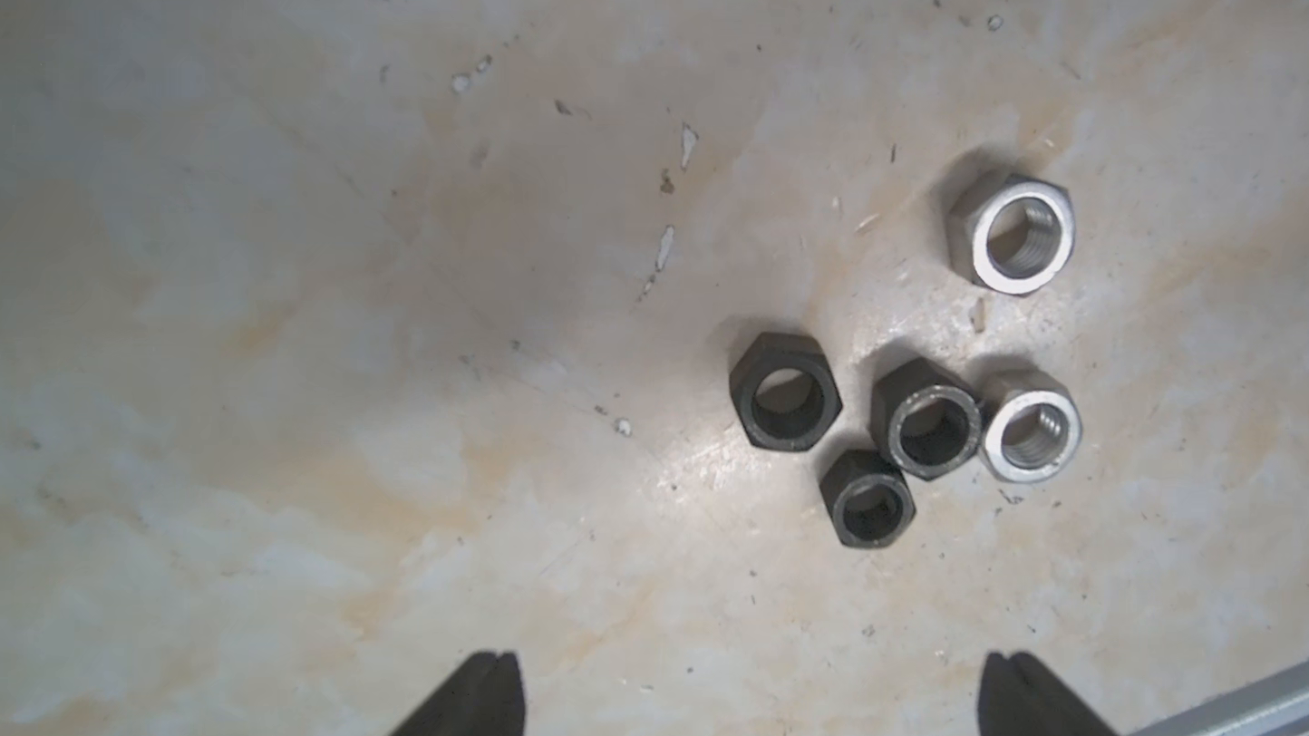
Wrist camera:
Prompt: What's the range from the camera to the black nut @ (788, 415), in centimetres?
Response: 14.8

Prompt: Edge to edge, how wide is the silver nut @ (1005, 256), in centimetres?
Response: 2.7

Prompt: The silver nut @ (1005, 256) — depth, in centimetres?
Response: 14.4

